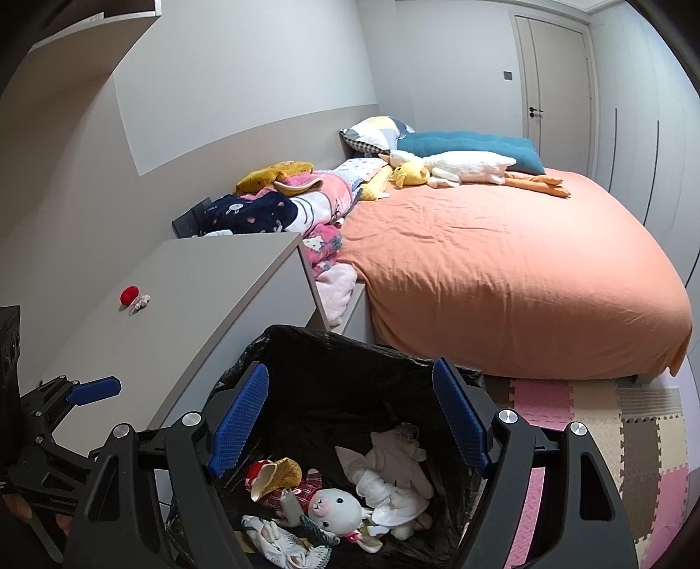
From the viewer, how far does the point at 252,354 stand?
1.184ft

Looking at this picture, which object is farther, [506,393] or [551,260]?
[506,393]

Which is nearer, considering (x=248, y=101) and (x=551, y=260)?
(x=551, y=260)

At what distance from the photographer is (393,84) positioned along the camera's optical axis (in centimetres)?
208.9

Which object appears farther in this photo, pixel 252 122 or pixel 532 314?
pixel 252 122

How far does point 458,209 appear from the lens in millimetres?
1073

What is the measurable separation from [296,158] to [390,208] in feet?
1.773

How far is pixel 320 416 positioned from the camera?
1.507 feet

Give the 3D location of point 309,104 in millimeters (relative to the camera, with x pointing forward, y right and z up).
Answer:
(1226, -233, 1074)

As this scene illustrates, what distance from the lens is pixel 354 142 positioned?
1630mm

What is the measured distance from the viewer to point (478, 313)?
759mm

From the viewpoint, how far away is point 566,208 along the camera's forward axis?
950 mm

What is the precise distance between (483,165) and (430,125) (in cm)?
144.8

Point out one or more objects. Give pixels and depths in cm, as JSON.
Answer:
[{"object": "bed", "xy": [503, 272], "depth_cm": 73.7}, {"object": "goose plush", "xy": [460, 169], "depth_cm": 128.1}, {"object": "bunny doll", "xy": [335, 504], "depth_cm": 30.9}]

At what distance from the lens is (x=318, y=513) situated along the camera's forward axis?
0.297m

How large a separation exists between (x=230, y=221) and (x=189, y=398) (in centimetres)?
51.5

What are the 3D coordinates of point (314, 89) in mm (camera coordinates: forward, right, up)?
(1241, -214, 1221)

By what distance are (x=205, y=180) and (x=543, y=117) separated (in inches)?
118.27
